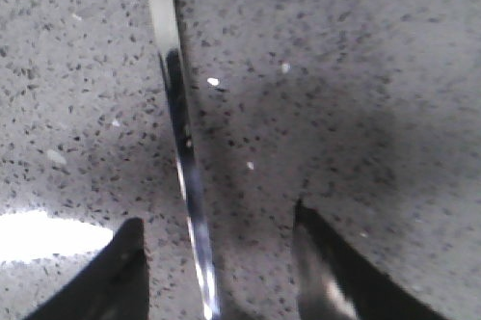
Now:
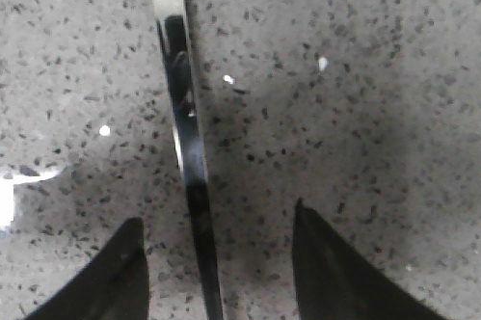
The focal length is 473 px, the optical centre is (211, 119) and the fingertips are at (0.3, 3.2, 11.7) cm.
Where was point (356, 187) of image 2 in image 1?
[316, 166]
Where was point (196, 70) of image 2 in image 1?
[186, 74]
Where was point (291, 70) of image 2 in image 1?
[261, 73]
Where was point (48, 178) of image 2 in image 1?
[69, 161]
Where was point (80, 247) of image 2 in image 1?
[94, 217]
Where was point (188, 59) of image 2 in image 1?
[180, 67]
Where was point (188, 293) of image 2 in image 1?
[183, 257]
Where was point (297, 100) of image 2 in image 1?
[266, 97]
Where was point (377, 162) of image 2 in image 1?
[333, 146]
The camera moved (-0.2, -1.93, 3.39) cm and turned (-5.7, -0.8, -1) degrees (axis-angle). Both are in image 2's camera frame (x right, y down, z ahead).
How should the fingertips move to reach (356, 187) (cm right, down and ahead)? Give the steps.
Match in image 1: (316, 166)
Lens distortion: small
Corrected for the turn = (316, 166) rotated by (5.7, 0.8, 1) degrees = (322, 121)
Parallax in y = 121 - 187 = -66 px
Pixels from centre = 121 - 119 = 2 px
Depth = (focal length * move down - pixels from centre * move ahead) / parallax = (473 * (-1.93) - 2 * 3.39) / (-66) = (-912.89 - 6.78) / (-66) = -919.67 / (-66) = 13.9 cm
Right of the camera = (x - centre x) * depth / focal length = (356 - 211) * 13.9 / 473 = 4.3 cm
Down from the camera = (y - centre y) * depth / focal length = (187 - 119) * 13.9 / 473 = 2.0 cm
From the fingertips = (right, down, depth) - fingertips = (4.3, 2.0, 13.9) - (0.3, 3.2, 11.7) = (4.0, -1.2, 2.2) cm
Between the fingers? no
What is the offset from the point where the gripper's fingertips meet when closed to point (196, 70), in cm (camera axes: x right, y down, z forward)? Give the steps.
Match in image 1: (186, 74)
Lens distortion: small
Corrected for the turn = (186, 74) rotated by (5.7, 0.8, 1) degrees = (194, 26)
Parallax in y = 26 - 70 = -44 px
Pixels from centre = 26 - 119 = -93 px
Depth = (focal length * move down - pixels from centre * move ahead) / parallax = (473 * (-1.93) - (-93) * 3.39) / (-44) = (-912.89 - (-315.27)) / (-44) = -597.62 / (-44) = 13.6 cm
Right of the camera = (x - centre x) * depth / focal length = (196 - 211) * 13.6 / 473 = -0.4 cm
Down from the camera = (y - centre y) * depth / focal length = (70 - 119) * 13.6 / 473 = -1.4 cm
From the fingertips = (right, down, depth) - fingertips = (-0.4, -1.4, 13.6) - (0.3, 3.2, 11.7) = (-0.7, -4.6, 1.9) cm
Between the fingers? no
